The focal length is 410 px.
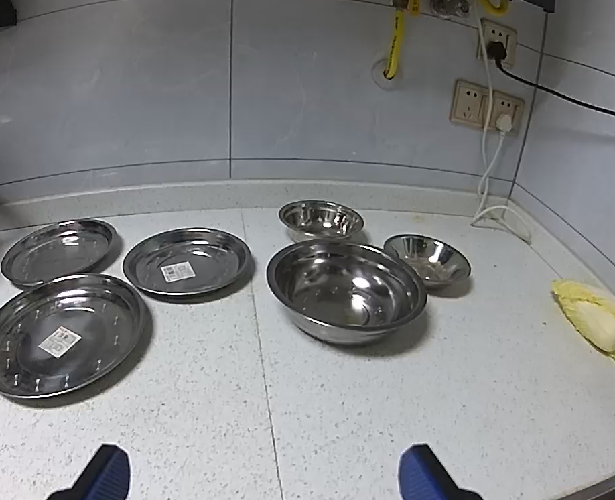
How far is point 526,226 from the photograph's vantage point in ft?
2.49

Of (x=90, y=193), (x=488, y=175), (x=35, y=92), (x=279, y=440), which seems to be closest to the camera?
(x=279, y=440)

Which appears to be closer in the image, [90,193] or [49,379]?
[49,379]

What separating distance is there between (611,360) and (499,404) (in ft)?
0.85

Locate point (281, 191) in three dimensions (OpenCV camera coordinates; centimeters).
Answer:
(-4.5, -10.5, 72.9)

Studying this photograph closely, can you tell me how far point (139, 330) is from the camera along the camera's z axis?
0.41 m

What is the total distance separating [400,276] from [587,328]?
304 mm

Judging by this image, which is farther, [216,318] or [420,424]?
[216,318]

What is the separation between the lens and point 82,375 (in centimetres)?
36.1

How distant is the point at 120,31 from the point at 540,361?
76.5 cm

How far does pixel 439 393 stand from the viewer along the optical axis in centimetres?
39.3

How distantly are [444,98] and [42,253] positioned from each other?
0.74 m

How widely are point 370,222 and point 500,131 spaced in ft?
1.12

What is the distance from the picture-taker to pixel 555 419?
1.216 ft

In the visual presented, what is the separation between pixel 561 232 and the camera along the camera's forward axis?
67.5cm

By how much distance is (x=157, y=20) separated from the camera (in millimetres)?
551

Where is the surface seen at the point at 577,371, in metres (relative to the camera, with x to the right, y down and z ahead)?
(0.362, 0.136, 0.442)

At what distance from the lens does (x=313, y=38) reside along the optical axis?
2.027 feet

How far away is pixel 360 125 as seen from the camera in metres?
0.71

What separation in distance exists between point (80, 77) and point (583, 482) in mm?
866

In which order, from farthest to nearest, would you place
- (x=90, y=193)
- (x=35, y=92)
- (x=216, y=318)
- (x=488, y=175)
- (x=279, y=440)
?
1. (x=488, y=175)
2. (x=90, y=193)
3. (x=35, y=92)
4. (x=216, y=318)
5. (x=279, y=440)

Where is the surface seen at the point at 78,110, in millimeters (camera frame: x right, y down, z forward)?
(-369, -253, 590)

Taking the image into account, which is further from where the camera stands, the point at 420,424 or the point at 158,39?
the point at 158,39
